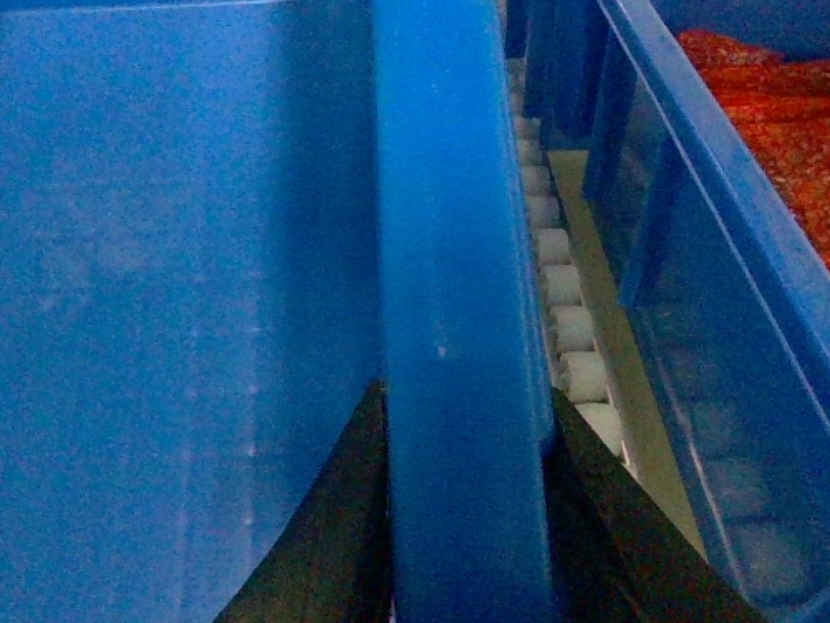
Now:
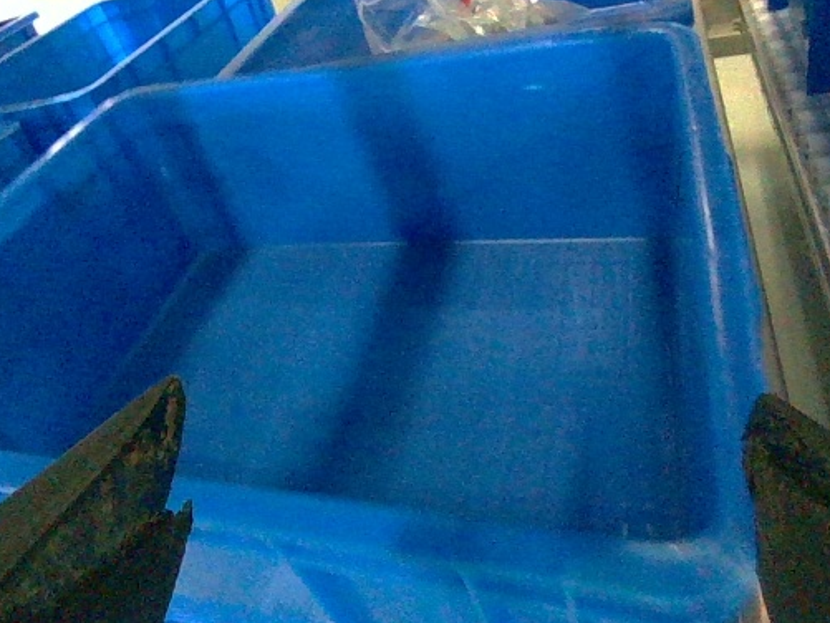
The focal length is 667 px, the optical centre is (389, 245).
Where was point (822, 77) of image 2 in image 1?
[516, 43]
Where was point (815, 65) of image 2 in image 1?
[511, 32]
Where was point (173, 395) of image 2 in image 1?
on the gripper
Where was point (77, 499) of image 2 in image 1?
on the gripper
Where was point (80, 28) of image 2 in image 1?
out of view
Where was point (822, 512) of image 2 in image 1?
on the gripper
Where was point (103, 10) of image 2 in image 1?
out of view
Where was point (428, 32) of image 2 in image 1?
out of view
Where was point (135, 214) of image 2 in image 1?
out of view
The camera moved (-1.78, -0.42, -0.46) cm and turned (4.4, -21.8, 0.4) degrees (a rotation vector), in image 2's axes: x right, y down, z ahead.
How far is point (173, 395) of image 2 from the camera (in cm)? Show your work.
In image 1: it moves with the camera, so can't triangulate
Depth ≈ 9.4 cm
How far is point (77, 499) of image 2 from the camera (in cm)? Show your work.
In image 1: it moves with the camera, so can't triangulate
Depth ≈ 7.2 cm
